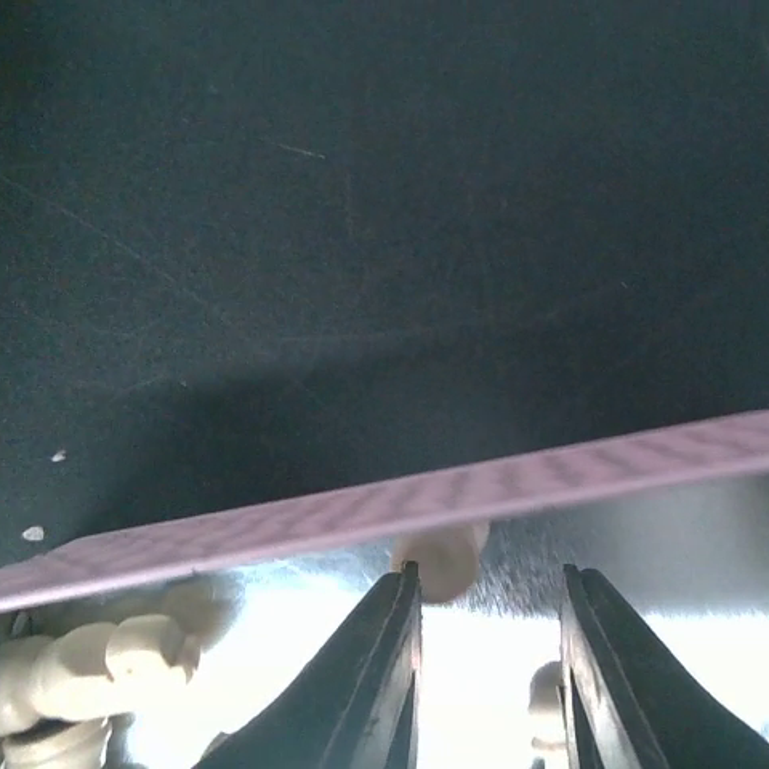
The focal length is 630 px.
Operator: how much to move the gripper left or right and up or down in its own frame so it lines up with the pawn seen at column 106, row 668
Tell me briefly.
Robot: Go 0.071 m left and 0.026 m down.
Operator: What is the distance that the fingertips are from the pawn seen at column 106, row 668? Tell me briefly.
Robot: Roughly 0.076 m.
